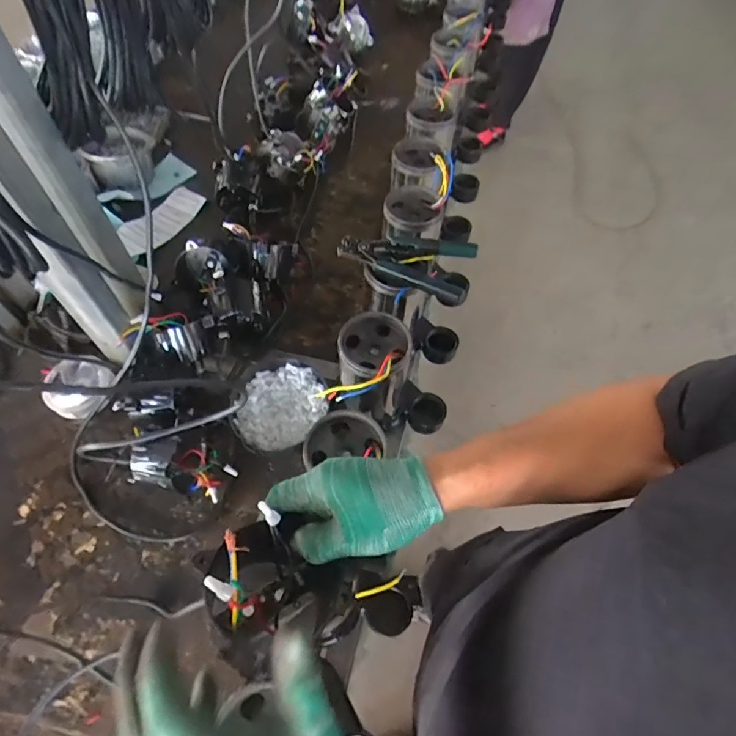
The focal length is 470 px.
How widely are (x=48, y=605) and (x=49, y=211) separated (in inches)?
18.67

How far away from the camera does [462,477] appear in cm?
35.4

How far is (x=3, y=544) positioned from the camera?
0.609 meters

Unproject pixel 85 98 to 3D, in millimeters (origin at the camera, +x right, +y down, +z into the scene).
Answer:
(-283, -270, 466)

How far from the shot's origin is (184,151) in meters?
0.999

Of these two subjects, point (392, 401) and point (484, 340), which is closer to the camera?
point (392, 401)

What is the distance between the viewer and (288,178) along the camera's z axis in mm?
961

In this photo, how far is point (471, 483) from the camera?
358mm

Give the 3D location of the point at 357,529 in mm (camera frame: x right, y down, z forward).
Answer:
(-8, 117, 337)

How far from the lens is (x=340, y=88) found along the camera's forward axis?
1.011 meters

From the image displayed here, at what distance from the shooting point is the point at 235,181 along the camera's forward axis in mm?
870

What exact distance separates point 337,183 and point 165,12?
46.5 cm

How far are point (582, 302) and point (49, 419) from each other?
160.0cm

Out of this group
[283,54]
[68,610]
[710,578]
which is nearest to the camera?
[710,578]

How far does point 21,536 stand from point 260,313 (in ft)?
1.432

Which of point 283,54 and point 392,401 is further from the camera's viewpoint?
point 283,54

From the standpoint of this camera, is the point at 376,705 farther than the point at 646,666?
Yes

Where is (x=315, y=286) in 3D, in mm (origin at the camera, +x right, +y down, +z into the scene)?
(-95, -147, 836)

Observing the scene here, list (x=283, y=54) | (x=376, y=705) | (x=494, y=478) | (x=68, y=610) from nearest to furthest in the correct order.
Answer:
(x=494, y=478), (x=68, y=610), (x=283, y=54), (x=376, y=705)

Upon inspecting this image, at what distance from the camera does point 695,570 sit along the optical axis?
0.219m

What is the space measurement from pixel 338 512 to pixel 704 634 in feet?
0.725

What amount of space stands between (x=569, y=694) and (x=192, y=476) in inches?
20.48

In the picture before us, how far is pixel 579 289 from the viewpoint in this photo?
1.670m
